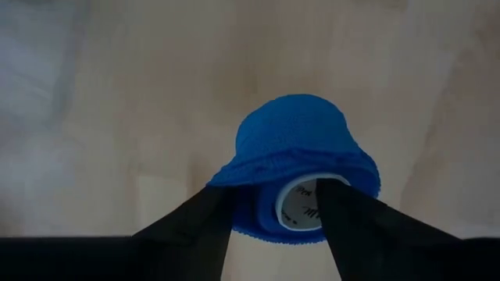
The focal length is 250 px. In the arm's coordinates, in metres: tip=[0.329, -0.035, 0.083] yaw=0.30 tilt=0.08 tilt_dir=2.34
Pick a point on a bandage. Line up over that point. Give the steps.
Bandage: pixel (301, 168)
Spot straight below the gripper: (274, 186)
Gap right in the image ≈ 0.009 m
Gap up in the image ≈ 0.014 m
Image right, in the arm's axes = (cos(yaw), sin(yaw)) = (cos(0.30), sin(0.30)) = (0.955, 0.296)
Image up, in the arm's axes = (-sin(yaw), cos(yaw)) = (-0.296, 0.955)
Move = gap right × image right + gap up × image up = 0.009 × (0.955, 0.296) + 0.014 × (-0.296, 0.955) = (0.004, 0.016) m
Goal = tip + move = (0.329, -0.035) + (0.004, 0.016) = (0.333, -0.019) m
Length of the move = √(0.004² + 0.016²) = 0.016 m
Already lined up (within 0.02 m)? 0.016 < 0.02, so yes
